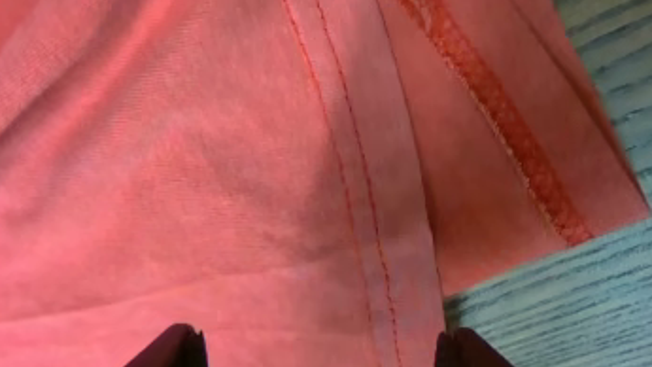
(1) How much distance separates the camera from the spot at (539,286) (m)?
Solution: 0.160 m from the camera.
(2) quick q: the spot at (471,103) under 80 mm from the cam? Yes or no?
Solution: No
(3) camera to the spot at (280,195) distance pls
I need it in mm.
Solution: Around 158 mm.
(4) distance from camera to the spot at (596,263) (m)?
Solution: It's roughly 0.154 m from the lens.
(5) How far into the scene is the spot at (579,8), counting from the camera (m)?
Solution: Roughly 0.125 m from the viewpoint.
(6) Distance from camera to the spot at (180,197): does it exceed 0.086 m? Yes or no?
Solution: Yes
